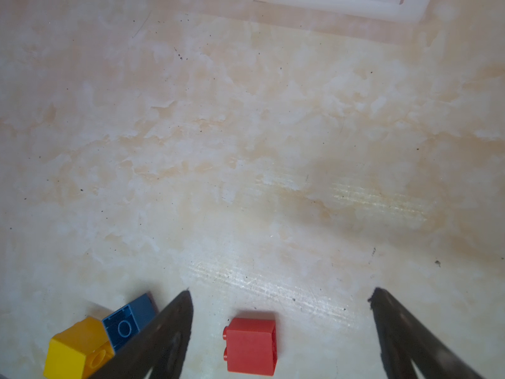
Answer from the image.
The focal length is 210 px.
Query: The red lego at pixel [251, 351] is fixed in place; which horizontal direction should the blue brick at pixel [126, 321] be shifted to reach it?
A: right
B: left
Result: A
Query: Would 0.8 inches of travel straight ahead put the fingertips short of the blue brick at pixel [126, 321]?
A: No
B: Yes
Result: B
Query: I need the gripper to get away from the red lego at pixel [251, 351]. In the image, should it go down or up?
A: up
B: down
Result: A
